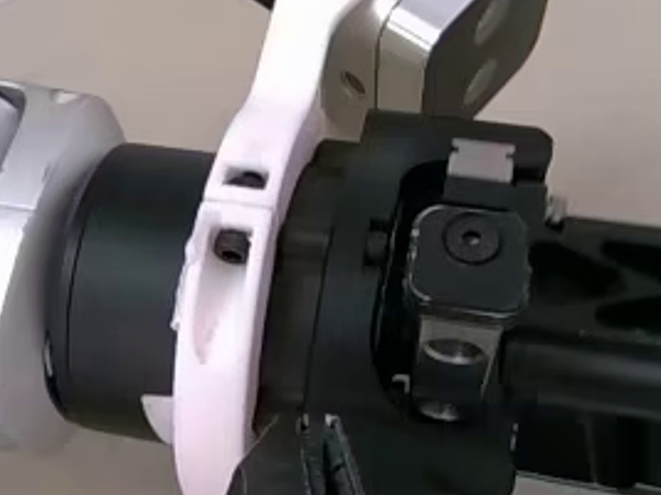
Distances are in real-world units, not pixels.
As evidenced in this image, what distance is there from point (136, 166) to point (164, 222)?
13mm

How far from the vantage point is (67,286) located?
134 mm

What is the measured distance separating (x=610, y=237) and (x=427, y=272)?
29 millimetres

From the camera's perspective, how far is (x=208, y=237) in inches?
4.89

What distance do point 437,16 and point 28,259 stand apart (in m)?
0.071

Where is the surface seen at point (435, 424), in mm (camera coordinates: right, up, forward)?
(13, -22, 123)

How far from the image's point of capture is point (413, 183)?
13.6 centimetres

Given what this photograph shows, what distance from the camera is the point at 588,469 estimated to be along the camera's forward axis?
15.1 cm

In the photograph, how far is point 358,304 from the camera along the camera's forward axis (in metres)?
0.125

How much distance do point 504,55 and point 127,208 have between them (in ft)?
0.242

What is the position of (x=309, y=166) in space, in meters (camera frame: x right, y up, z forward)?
(-0.003, 0.011, 0.140)

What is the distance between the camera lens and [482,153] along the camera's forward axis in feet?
0.446

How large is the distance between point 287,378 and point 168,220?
28 mm

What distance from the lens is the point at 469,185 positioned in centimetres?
13.2

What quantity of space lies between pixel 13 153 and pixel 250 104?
0.117 ft

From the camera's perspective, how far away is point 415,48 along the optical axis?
0.496 feet

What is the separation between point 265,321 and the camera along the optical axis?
127mm

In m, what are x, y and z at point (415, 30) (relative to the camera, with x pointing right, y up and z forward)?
(0.012, 0.033, 0.151)

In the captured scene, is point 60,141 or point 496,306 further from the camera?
point 60,141
